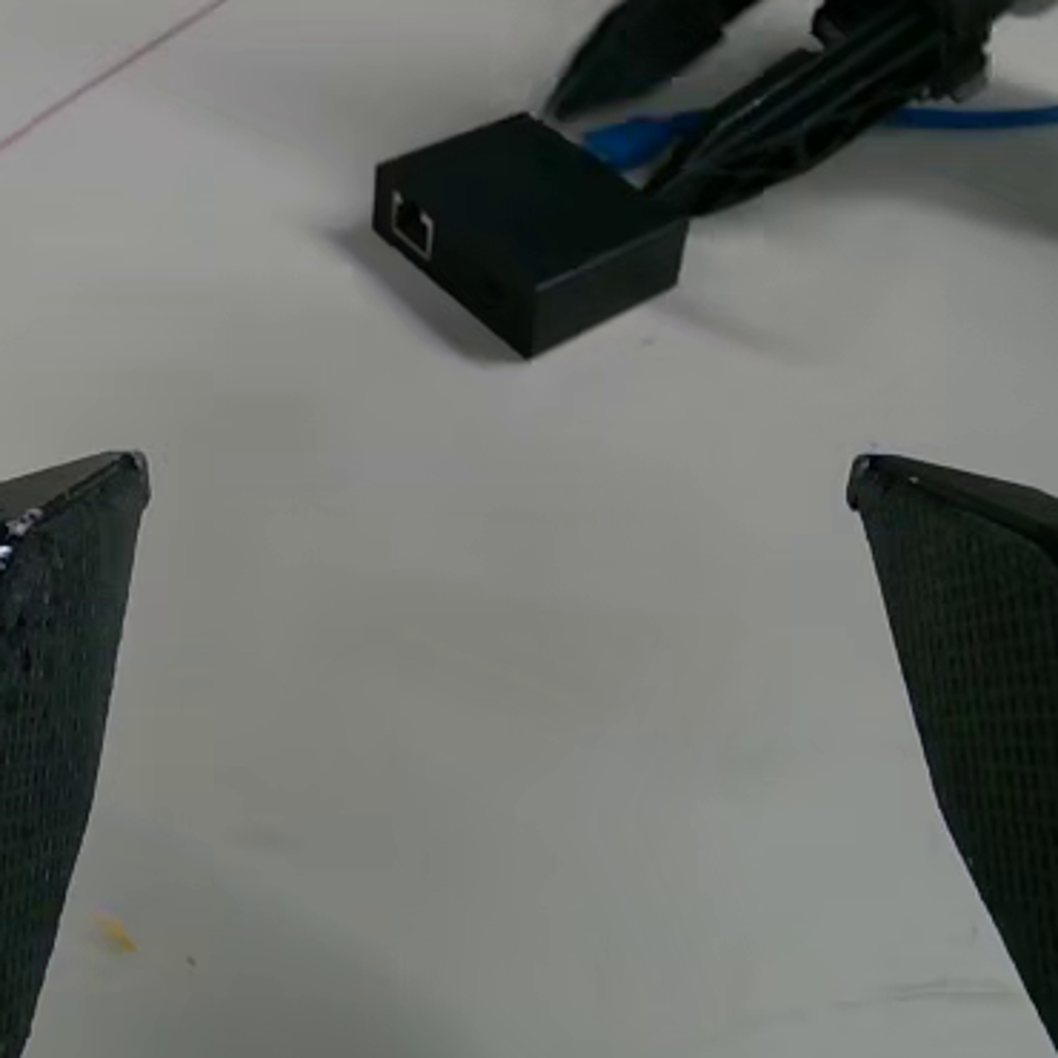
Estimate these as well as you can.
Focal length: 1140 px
(1) Can you estimate how wide the small black box near (507, 213) actually is? Tell me briefly.
Solution: About 5.7 cm across.
